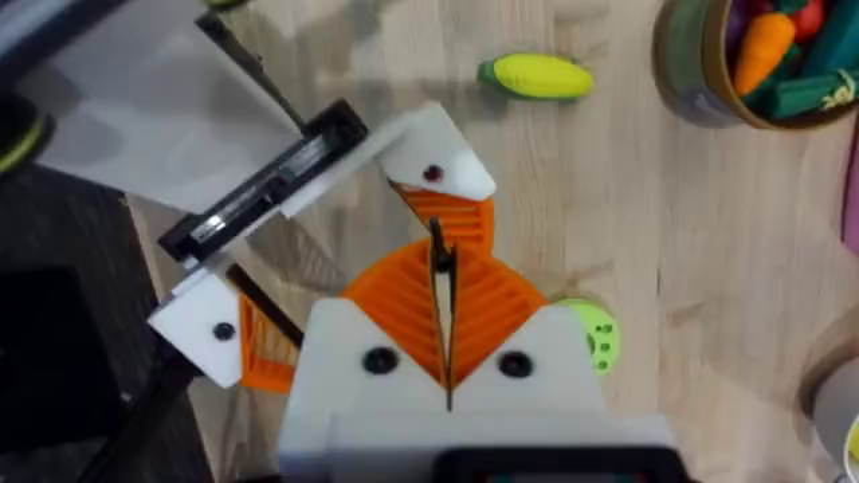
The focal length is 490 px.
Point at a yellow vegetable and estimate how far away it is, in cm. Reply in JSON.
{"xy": [540, 77], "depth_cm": 37.4}
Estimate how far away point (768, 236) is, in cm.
47.2
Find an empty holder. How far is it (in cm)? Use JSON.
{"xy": [838, 413], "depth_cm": 47.6}
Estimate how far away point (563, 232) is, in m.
0.45
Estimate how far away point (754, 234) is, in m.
0.47
